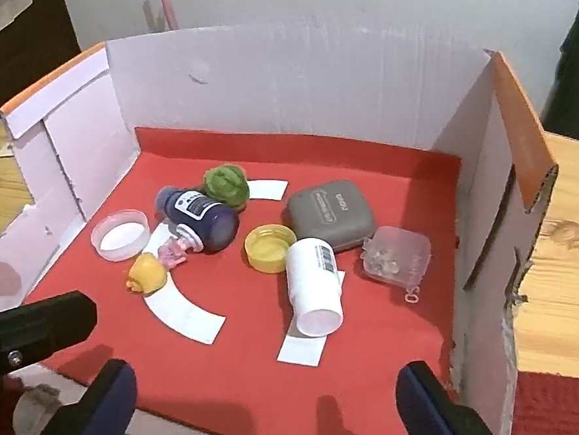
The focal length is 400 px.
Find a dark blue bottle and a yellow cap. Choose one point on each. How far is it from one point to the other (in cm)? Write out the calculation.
Dark blue bottle: at (207, 223), depth ≈ 22.8 cm
Yellow cap: at (268, 244), depth ≈ 23.6 cm
Difference across the image ≈ 3.7 cm
Depth difference = 23.6 − 22.8 = 0.8 cm
Distance = √(difference across the image² + depth difference²) = √(3.7² + 0.8²) = 3.8 cm
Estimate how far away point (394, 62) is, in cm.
21.5
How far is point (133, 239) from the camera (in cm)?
25.4
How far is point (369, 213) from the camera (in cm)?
22.7
